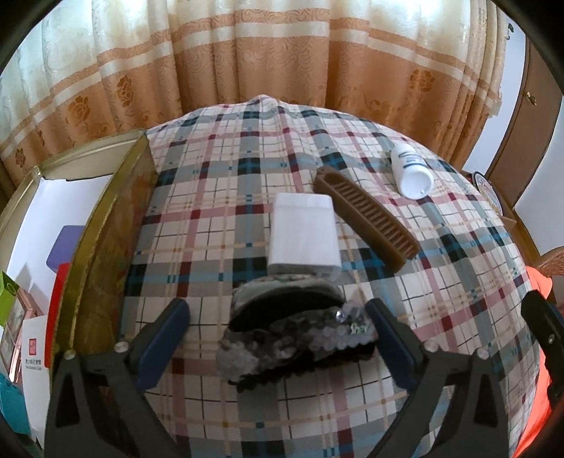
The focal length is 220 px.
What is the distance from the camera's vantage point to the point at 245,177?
0.176 meters

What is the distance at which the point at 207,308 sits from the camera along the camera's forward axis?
0.113m

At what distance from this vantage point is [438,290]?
114 millimetres

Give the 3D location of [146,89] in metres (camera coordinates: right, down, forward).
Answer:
(-0.306, -0.360, 0.347)

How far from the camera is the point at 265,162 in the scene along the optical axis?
0.615ft

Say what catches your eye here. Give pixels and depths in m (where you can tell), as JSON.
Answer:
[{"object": "white box", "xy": [303, 233], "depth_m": 0.118}, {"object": "gold-rimmed open box", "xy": [105, 218], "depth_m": 0.097}, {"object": "purple block", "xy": [65, 242]}, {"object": "white bottle", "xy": [411, 173], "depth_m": 0.148}, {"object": "brown comb", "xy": [367, 214], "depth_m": 0.136}, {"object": "plaid-covered round table", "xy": [218, 197], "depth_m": 0.164}]

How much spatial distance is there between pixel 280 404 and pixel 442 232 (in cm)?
17.2

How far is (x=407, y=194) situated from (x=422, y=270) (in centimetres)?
7.3

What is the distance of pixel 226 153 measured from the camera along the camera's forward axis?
194 millimetres

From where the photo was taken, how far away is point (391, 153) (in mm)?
186

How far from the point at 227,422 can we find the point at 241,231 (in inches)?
4.63

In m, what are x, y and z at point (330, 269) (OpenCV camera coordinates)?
(0.028, 0.015, 0.109)

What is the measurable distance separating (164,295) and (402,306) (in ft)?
0.477

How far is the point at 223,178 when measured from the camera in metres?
0.176

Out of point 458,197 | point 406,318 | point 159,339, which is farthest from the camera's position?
point 458,197

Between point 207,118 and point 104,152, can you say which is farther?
point 207,118

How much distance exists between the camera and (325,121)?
236 millimetres

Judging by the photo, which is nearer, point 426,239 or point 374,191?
point 426,239
